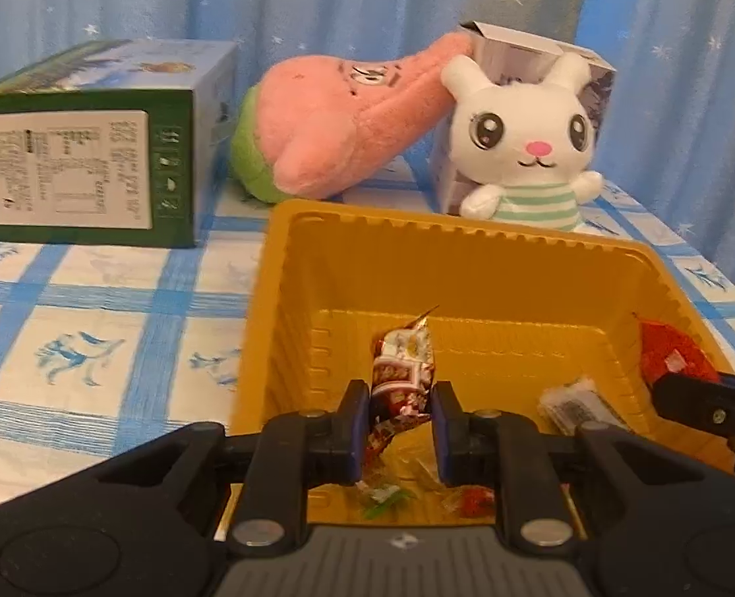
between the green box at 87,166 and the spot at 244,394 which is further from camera The green box at 87,166.
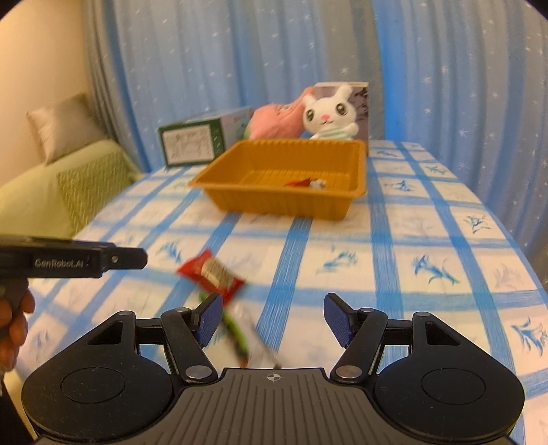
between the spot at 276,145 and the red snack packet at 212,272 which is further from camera The spot at 276,145.
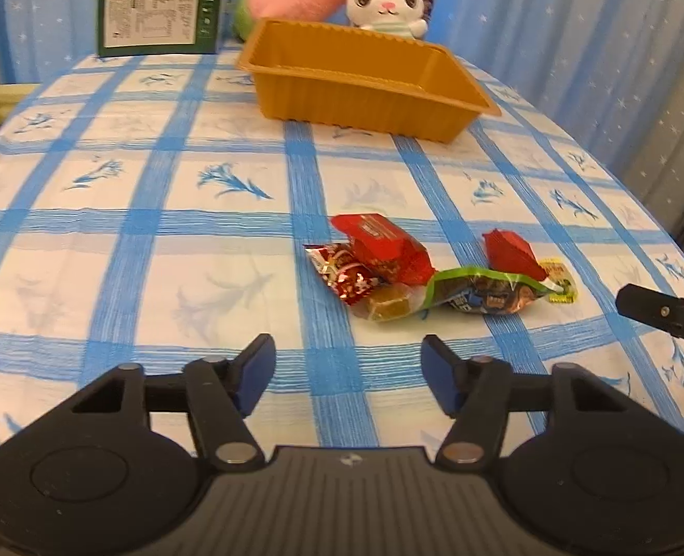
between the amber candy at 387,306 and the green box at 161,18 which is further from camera The green box.
